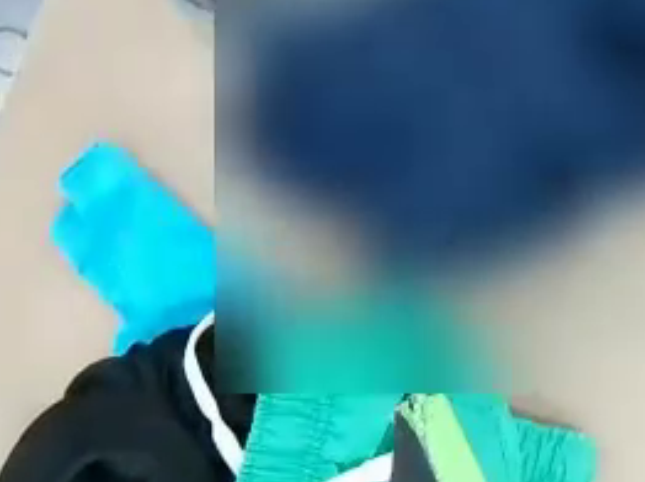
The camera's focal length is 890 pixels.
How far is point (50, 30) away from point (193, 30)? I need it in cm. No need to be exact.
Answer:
10 cm.
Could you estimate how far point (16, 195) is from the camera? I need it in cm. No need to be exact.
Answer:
57 cm.
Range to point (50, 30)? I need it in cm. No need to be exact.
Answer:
57 cm.
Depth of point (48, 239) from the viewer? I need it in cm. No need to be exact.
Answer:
57 cm.
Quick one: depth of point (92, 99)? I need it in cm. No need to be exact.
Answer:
57 cm.
